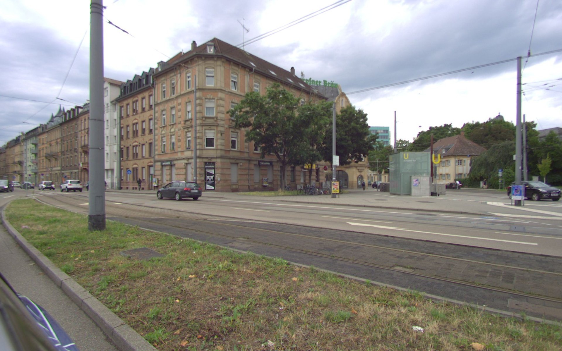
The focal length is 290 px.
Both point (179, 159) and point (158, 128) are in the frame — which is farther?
point (158, 128)

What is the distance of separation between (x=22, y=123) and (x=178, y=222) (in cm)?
1962

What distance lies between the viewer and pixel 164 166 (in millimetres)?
38901

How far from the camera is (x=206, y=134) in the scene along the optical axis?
110 feet

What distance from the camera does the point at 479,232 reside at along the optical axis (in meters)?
8.50

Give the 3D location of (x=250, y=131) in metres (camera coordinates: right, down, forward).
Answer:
(-2.71, -4.39, 30.78)

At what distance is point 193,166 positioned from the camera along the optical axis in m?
34.0

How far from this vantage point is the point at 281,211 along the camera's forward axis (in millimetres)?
14738

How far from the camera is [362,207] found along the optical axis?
17.6 m

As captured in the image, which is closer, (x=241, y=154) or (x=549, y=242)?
(x=549, y=242)

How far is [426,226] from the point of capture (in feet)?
31.5

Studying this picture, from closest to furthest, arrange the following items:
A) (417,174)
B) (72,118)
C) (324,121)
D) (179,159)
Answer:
1. (417,174)
2. (324,121)
3. (179,159)
4. (72,118)

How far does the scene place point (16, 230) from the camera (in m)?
8.31

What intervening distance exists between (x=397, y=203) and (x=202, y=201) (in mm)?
14091

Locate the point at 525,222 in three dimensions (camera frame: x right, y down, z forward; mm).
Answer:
(9187, 1728, 10773)

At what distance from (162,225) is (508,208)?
17.2 m

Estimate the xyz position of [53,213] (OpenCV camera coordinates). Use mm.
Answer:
(-9665, 1635, 12660)

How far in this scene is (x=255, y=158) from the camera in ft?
125

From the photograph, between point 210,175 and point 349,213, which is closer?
point 349,213

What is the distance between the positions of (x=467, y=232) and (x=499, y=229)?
5.54 ft

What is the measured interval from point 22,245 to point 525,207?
22724mm

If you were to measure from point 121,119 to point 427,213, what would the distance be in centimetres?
4753

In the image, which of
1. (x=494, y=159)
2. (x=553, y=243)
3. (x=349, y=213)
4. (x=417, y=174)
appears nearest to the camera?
(x=553, y=243)
